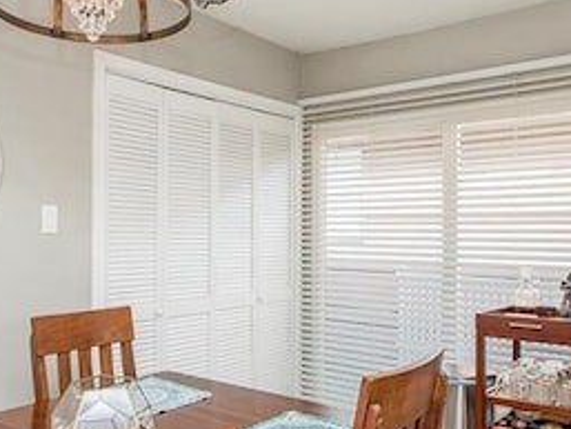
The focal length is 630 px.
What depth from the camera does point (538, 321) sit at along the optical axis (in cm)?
260

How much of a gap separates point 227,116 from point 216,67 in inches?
10.7

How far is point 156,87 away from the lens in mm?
3099

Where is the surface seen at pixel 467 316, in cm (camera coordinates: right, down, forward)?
(96, 56, 347)

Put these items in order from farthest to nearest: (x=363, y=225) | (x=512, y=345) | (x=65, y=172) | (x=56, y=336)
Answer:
(x=363, y=225)
(x=512, y=345)
(x=65, y=172)
(x=56, y=336)

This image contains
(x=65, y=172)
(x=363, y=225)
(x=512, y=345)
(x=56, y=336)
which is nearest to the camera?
(x=56, y=336)

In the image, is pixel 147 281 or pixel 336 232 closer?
pixel 147 281

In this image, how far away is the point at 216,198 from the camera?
11.4 feet

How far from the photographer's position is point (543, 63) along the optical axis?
129 inches

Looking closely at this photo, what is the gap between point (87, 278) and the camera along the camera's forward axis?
2.67 meters

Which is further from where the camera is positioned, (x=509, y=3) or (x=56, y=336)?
(x=509, y=3)

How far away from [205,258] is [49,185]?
106cm

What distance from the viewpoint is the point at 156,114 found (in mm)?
3099

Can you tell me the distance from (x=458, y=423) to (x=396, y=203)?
1.29 meters

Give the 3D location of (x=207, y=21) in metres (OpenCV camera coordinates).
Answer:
(-0.42, -1.00, 3.39)

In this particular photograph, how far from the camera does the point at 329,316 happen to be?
13.0ft

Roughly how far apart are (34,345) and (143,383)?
0.42 meters

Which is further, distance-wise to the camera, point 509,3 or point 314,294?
point 314,294

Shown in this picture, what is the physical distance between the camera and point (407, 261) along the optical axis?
367 centimetres

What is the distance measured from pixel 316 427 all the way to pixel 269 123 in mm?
2462

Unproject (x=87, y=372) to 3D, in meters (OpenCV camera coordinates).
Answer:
(-0.71, 0.56, 2.13)

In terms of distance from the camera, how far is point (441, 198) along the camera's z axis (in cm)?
359

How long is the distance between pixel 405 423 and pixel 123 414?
0.61 metres
